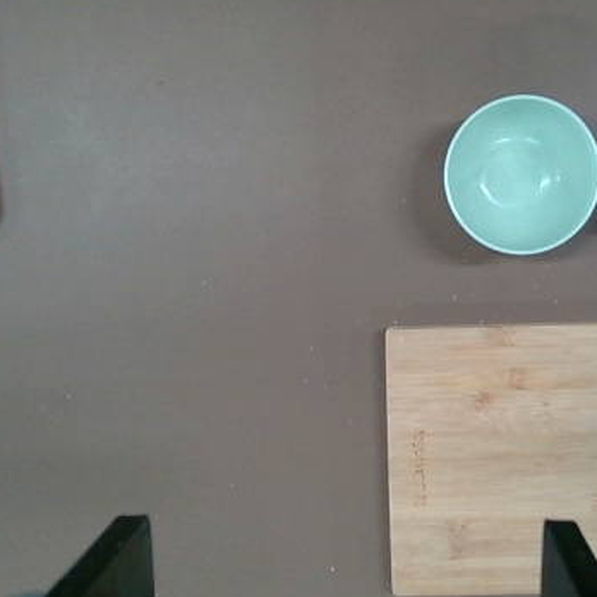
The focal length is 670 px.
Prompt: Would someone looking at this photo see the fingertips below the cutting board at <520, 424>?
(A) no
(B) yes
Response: B

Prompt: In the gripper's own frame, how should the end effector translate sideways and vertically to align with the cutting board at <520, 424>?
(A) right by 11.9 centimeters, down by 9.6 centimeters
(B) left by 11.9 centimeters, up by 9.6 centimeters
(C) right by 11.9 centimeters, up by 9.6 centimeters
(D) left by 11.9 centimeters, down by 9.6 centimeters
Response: A

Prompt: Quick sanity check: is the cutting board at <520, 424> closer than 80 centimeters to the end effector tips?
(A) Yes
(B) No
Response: A

